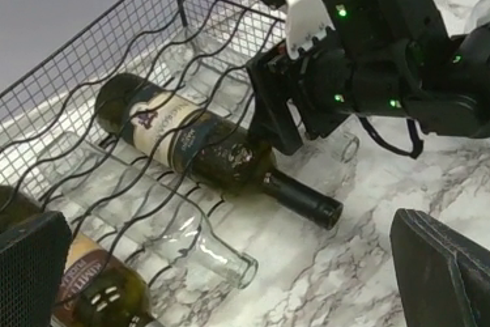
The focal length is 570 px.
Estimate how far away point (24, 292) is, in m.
0.119
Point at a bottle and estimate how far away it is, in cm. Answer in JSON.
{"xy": [141, 111], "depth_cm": 59.3}
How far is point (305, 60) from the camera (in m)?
0.502
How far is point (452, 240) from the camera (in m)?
0.114
